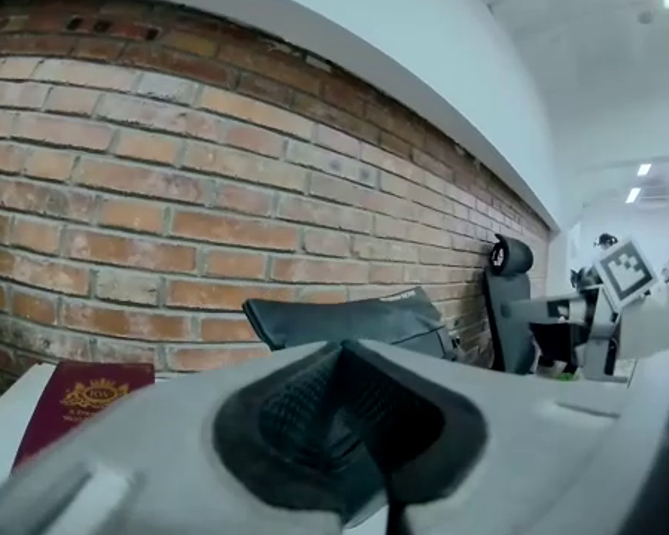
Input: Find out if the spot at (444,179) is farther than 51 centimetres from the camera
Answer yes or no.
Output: Yes.
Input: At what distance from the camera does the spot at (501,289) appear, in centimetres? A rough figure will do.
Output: 75
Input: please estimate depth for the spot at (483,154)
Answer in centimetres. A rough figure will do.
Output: 67
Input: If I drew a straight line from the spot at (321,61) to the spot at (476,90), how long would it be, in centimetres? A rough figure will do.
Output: 53
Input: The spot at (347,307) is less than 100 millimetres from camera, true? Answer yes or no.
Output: No.
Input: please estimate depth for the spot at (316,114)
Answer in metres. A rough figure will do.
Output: 0.42
